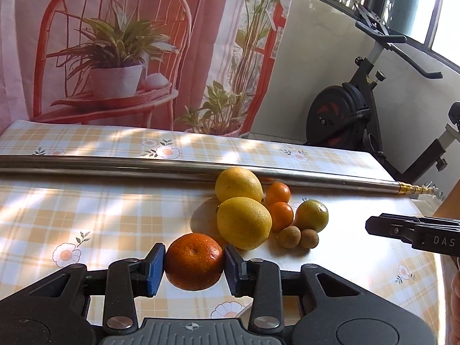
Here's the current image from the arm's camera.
> Putting the exercise bike at (342, 118) into the spot the large lemon at (242, 219) currently occupies means moving it which way in the image, right or left? Format: JSON
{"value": "left"}
> If pixel size alone were used to judge real size, would that method overestimate or underestimate the exercise bike at (342, 118) relative to the orange at (194, 258)? Format: JSON
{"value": "underestimate"}
> Suppose a depth-based mist overlay is applied to the picture. Which of the exercise bike at (342, 118) or the large lemon at (242, 219) would be hidden more by the mist? Format: JSON
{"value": "the exercise bike"}
> Project the centers of the orange at (194, 258) and the exercise bike at (342, 118) onto the image's horizontal axis. Which end of the resulting interval, left or right, comes from the exercise bike at (342, 118)? Format: JSON
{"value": "right"}
> Advising a photographer using on-camera flash on two matching objects: which risks being overexposed, the orange at (194, 258) or the small brown fruit at (309, 240)? Format: JSON
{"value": "the orange"}
> Suppose I flip the picture like a mirror. Where does the small brown fruit at (309, 240) land relative to the orange at (194, 258): right or left? Format: JSON
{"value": "left"}
